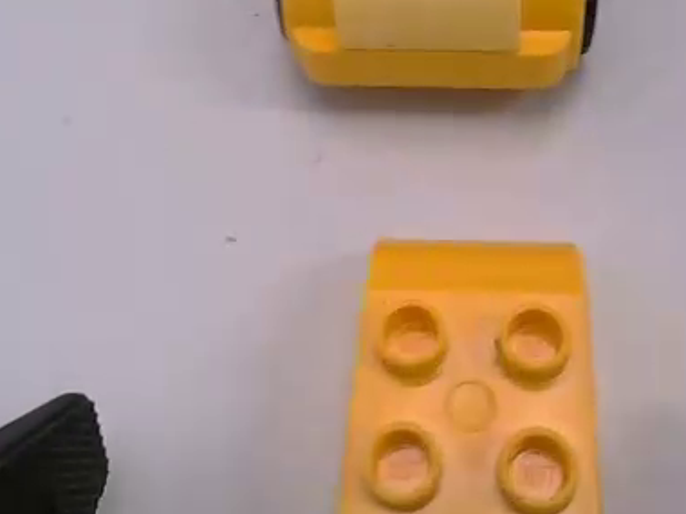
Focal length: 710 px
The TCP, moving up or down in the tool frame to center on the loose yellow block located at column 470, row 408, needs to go 7 millimetres up.
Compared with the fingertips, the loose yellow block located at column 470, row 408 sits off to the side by 3 millimetres right.
